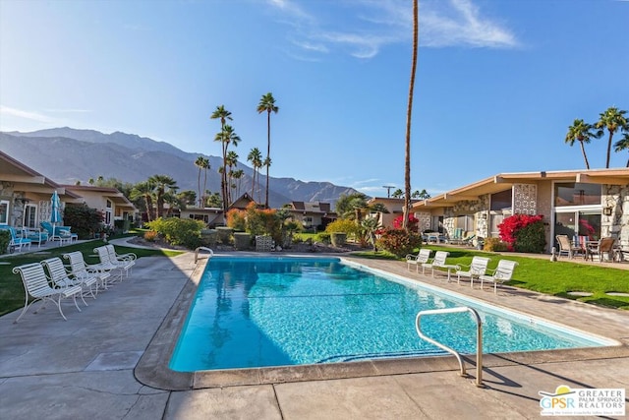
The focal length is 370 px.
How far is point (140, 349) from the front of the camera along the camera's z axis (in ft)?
15.4

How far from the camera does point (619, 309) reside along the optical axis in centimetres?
800

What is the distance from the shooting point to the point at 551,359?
15.8 feet

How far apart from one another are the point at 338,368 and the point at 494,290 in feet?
25.1

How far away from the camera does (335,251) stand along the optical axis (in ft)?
76.2

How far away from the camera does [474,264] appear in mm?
11188

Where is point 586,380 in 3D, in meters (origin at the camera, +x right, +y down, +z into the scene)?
(3.12, 1.95, 4.21)

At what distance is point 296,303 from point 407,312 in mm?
2810

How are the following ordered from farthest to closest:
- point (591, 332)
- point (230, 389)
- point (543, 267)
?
point (543, 267), point (591, 332), point (230, 389)

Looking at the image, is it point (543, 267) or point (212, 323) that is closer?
point (212, 323)

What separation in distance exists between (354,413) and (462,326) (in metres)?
5.40

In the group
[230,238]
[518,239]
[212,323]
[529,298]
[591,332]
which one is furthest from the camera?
[230,238]

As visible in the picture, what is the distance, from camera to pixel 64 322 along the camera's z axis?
5.89m

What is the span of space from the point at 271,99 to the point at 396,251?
102ft

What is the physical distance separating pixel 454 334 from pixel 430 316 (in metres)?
1.38

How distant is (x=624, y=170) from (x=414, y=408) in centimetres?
1573

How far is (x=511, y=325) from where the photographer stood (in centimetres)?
758

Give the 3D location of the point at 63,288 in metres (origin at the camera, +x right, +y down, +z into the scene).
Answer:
(-4.47, 1.40, 6.52)

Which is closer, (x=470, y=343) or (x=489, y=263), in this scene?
(x=470, y=343)

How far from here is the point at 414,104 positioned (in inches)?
795

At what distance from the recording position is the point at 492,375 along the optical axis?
4.23 m

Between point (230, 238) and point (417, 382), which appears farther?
point (230, 238)

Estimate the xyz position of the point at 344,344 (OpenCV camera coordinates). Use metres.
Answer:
(0.54, 2.42, 6.57)
